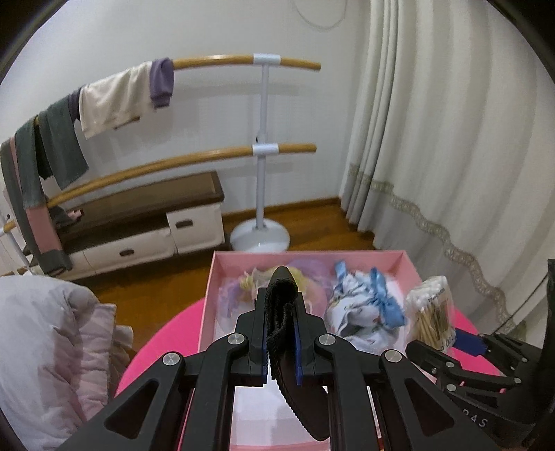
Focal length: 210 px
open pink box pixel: x=406, y=258
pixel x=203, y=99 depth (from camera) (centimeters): 99.7
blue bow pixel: x=379, y=288
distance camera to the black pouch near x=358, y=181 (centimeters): Not in frame
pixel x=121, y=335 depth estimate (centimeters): 53.9
